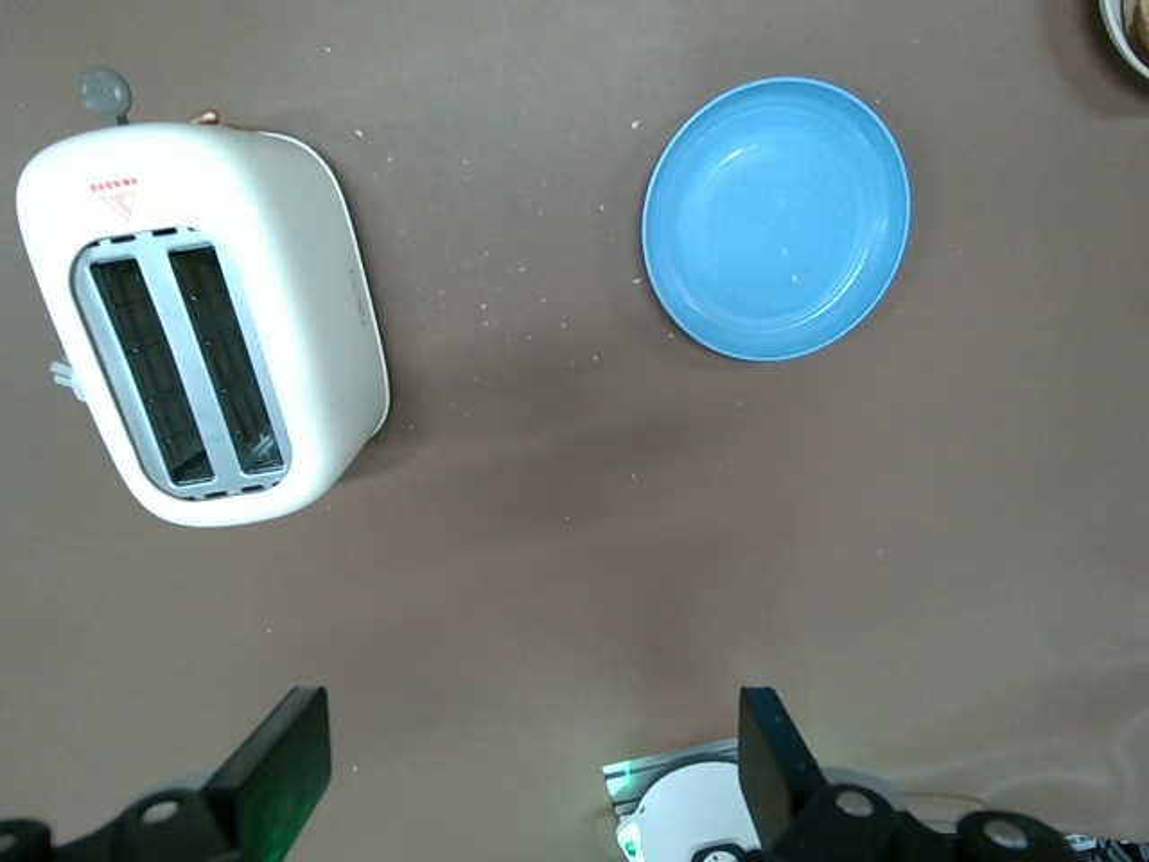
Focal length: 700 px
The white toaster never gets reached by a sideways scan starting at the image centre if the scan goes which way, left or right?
Right.
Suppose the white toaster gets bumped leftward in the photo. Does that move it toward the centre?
No.
